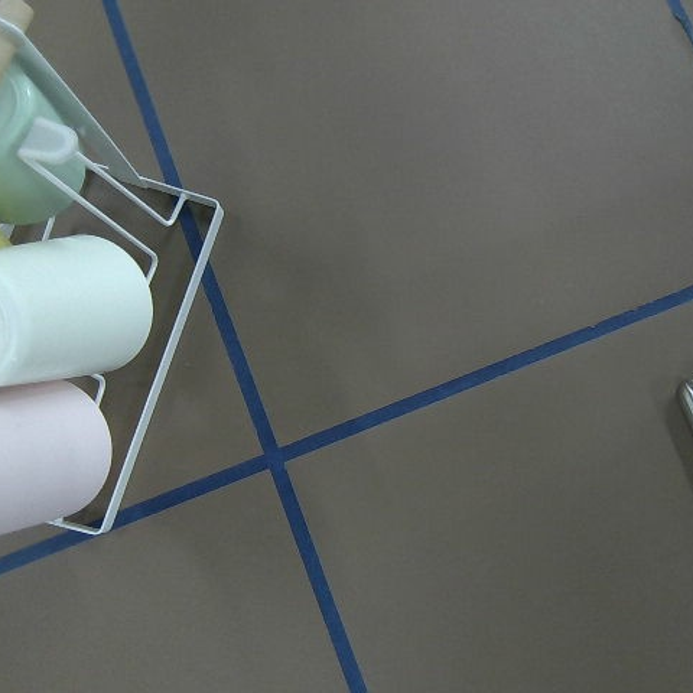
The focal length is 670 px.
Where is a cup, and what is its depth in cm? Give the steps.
Location: (58, 309)
Endpoints: (43, 241), (63, 377)
Span in the image = sqrt((63 - 43)^2 + (377 - 241)^2) = 137 px
Physical span ≈ 6.6 cm
Distance = focal length * physical span / span in the image = 670 * 6.6 / 137 = 32.3 cm
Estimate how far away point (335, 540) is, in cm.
43.3
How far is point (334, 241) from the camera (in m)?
0.47
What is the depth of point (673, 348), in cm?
47.0
